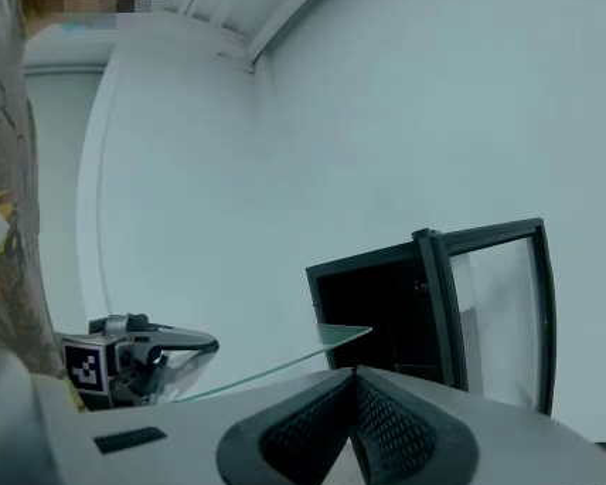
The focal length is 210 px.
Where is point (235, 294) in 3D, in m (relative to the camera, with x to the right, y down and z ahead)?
(-0.340, 0.252, 1.067)

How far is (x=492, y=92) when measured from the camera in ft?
1.431

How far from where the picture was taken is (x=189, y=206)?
1030 millimetres

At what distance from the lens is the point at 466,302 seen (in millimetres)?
289

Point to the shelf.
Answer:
(289, 359)

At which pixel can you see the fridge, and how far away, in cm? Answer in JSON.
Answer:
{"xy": [378, 302], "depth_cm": 70.1}

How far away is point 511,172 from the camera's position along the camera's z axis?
1.409 ft

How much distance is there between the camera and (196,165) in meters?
1.083

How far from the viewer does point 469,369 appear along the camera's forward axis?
26.3cm

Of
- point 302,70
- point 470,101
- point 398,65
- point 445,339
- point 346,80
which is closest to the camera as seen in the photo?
point 445,339

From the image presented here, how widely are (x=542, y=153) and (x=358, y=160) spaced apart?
0.674 metres

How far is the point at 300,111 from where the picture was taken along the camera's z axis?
1109 mm

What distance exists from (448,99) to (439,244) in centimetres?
63.7

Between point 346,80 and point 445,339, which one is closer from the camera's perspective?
point 445,339

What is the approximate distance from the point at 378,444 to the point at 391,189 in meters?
0.806

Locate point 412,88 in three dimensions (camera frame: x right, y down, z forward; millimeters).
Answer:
(383, -601, 650)

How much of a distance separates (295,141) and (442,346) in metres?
1.168

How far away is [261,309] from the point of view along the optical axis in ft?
3.658

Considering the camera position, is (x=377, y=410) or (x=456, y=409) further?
(x=377, y=410)
